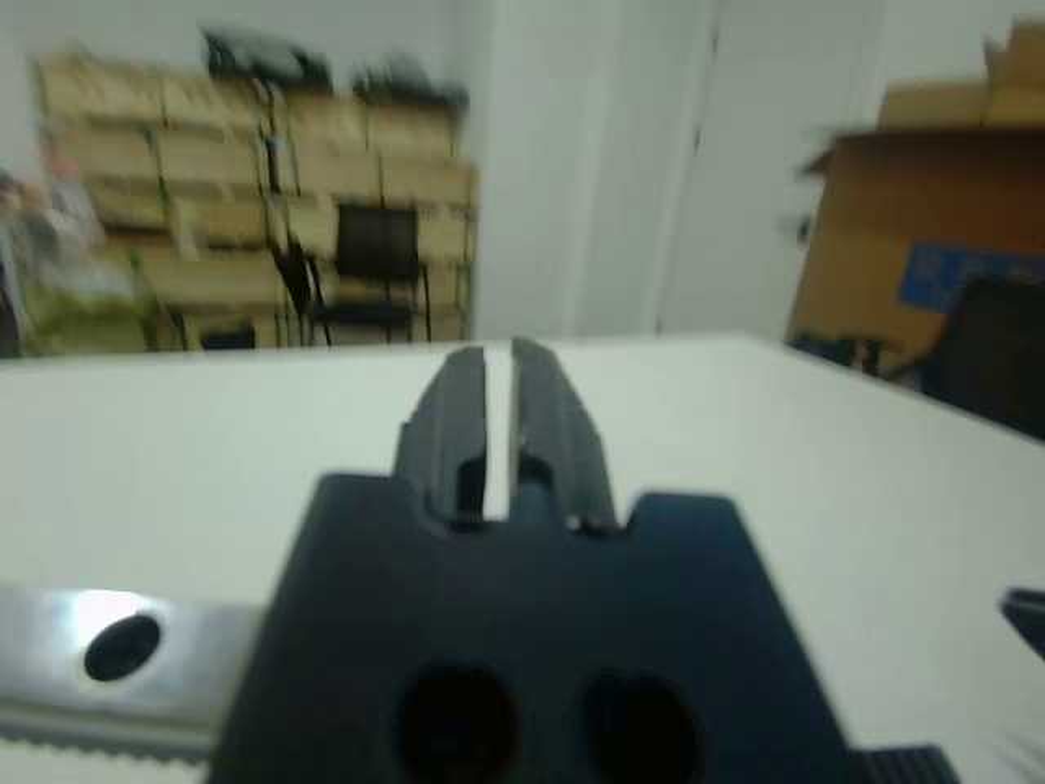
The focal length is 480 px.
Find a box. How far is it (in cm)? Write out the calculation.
Location: (934, 105)
Edges: (882, 105), (986, 103)
Size in pixels = √((986 − 882)² + (105 − 103)²) = 104 px
True size ≈ 30.5 cm
Depth = focal length × true size ÷ size in pixels = 480 × 30.5 ÷ 104 = 140.8 cm
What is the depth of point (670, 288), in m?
2.720
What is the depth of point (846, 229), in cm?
171.0
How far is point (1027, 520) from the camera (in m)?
0.377
